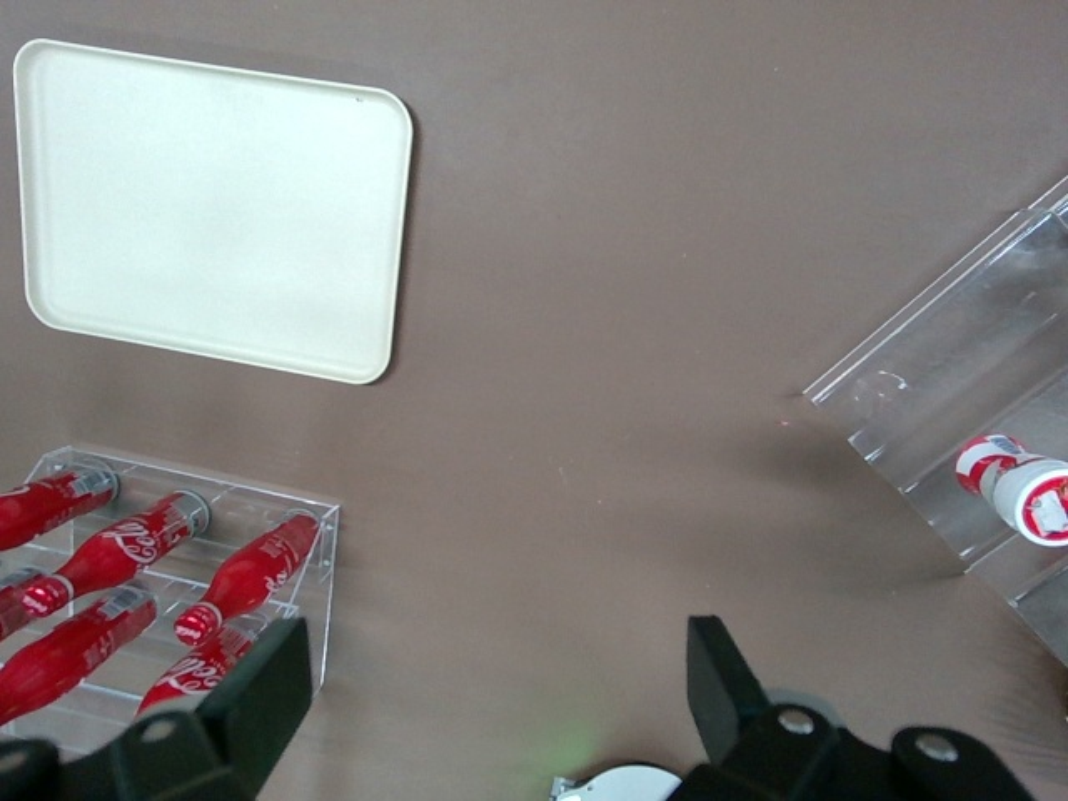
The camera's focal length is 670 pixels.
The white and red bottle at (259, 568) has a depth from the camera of 54.2 cm.
